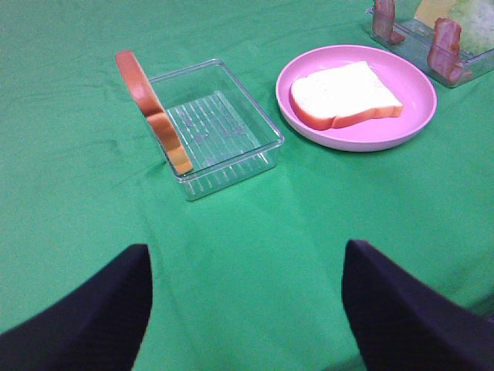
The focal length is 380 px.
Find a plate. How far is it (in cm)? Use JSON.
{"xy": [376, 134], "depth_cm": 49.6}
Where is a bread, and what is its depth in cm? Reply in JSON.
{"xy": [340, 97], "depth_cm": 51.8}
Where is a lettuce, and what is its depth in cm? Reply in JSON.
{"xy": [474, 15], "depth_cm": 60.2}
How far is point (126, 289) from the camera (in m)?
0.097
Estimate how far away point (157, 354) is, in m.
0.338
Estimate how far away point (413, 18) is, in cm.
68.6
